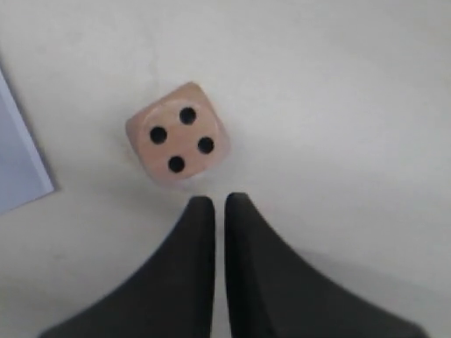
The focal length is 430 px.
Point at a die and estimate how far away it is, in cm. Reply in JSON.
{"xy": [178, 143], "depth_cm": 14.0}
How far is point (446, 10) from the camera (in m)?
0.170
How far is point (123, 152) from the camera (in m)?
0.168
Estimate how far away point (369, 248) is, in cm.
17.7
